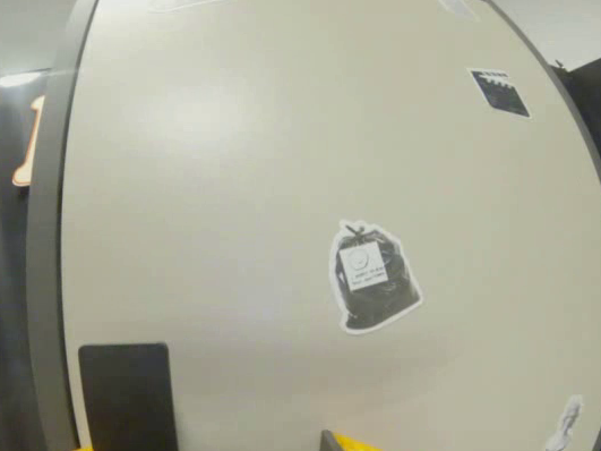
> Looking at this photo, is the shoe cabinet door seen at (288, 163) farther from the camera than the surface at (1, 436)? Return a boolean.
false
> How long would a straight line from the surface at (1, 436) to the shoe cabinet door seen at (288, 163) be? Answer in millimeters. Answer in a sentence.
As the crow flies, the surface at (1, 436) to the shoe cabinet door seen at (288, 163) is 816 mm.
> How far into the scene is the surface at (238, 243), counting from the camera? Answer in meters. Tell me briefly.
The depth of the surface at (238, 243) is 0.158 m.
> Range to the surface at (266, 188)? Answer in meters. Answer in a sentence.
Measured from the camera, the surface at (266, 188) is 0.170 m away.
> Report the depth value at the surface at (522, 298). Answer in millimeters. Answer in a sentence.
Relative to the camera, the surface at (522, 298) sits at a depth of 186 mm.
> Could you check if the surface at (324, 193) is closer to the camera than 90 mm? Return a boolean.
false
